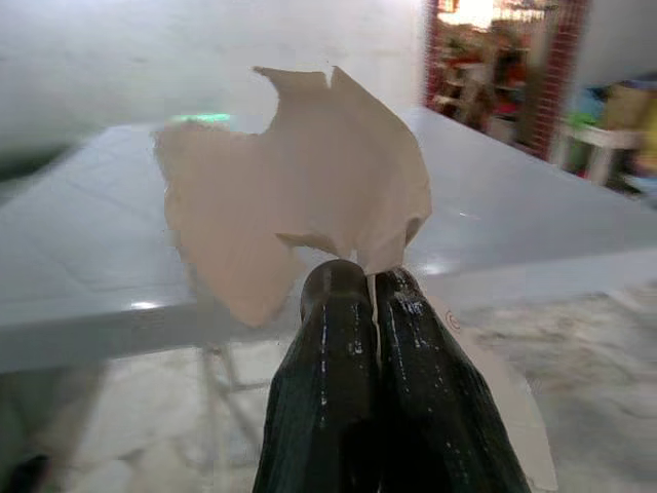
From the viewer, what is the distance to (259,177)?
0.408 ft

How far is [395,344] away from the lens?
0.07 metres

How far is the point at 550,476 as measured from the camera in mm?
111

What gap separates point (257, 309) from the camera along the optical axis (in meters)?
0.12

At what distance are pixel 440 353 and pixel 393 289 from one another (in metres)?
0.02

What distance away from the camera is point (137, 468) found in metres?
0.95

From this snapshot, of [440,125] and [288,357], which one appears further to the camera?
[440,125]

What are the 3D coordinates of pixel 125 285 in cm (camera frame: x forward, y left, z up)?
(34.4, 16.9, -3.1)

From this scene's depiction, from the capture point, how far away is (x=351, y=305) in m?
0.07

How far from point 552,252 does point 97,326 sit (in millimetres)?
381

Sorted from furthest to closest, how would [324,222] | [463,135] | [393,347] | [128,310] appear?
[463,135], [128,310], [324,222], [393,347]

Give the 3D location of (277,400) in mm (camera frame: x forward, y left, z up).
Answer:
(65, 8, -24)

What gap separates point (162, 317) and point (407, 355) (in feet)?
0.91

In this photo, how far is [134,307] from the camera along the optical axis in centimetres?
31.5

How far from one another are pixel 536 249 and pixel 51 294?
0.42m

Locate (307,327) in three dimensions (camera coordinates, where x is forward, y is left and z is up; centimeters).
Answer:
(7.2, 0.4, -1.4)

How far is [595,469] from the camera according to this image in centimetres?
90.8

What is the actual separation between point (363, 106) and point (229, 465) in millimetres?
1024

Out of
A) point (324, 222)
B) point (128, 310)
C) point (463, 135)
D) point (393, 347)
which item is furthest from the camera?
point (463, 135)

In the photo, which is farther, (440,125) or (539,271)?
(440,125)

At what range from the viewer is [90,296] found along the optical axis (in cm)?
33.2

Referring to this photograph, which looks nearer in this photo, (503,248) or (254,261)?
(254,261)

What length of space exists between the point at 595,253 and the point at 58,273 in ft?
1.57
